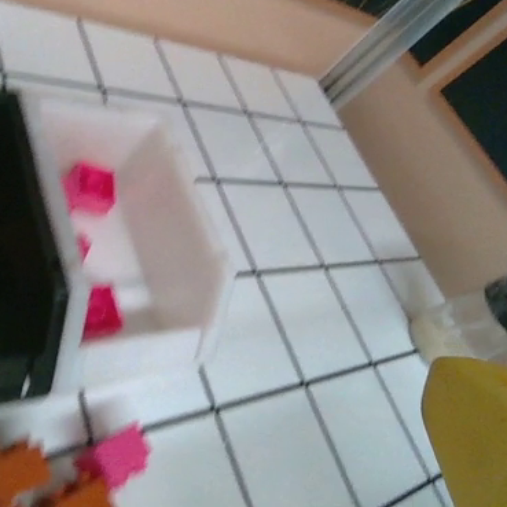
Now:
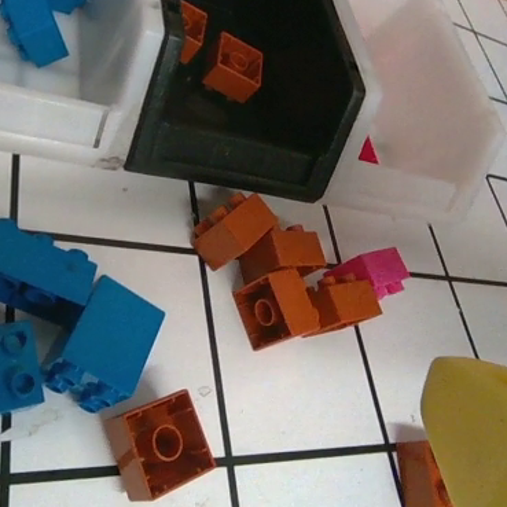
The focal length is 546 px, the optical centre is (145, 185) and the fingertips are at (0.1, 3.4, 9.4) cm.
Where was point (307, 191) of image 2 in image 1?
[31, 393]
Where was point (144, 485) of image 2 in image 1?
out of view
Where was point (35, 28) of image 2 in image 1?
out of view
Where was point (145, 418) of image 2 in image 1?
out of view
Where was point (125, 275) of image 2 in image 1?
out of view
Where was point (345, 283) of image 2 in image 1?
[78, 491]
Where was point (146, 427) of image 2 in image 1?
out of view
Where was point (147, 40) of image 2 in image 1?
out of view
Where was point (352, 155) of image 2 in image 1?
[71, 348]
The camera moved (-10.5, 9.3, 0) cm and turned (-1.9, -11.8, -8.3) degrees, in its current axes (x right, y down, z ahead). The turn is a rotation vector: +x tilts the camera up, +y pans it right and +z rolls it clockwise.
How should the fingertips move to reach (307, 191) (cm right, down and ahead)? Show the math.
Match in image 1: (31, 393)
Lens distortion: small
Corrected for the turn = (31, 393) rotated by (1.9, 11.8, 8.3) degrees = (119, 358)
Parallax in x = 119 − 307 = -188 px
Pixels from centre = 119 − 145 = -26 px
Depth = (focal length × move right − pixels from centre × move ahead) ÷ parallax = (546 × (-10.5) − (-26) × 0) ÷ (-188) = (-5733 − 0) ÷ (-188) = -5733 ÷ (-188) = 30.5 cm
Right of the camera = (x − centre x) × depth ÷ focal length = (307 − 145) × 30.5 ÷ 546 = 9.0 cm
Down from the camera = (y − centre y) × depth ÷ focal length = (191 − 185) × 30.5 ÷ 546 = 0.3 cm
Offset = (right, down, depth) − fingertips = (9.0, 0.3, 30.5) − (0.1, 3.4, 9.4) = (8.9, -3.1, 21.1) cm
Between the fingers? no
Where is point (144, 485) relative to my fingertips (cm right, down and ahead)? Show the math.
Match in image 1: out of view, so can't triangulate
Depth ≈ 19.8 cm
Right of the camera = (x − centre x) × depth ÷ focal length = (144 − 145) × 19.8 ÷ 546 = 0.0 cm
Down from the camera = (y − centre y) × depth ÷ focal length = (485 − 185) × 19.8 ÷ 546 = 10.9 cm
Offset = (right, down, depth) − fingertips = (0.0, 10.9, 19.8) − (0.1, 3.4, 9.4) = (-0.1, 7.5, 10.4) cm
Between the fingers? no
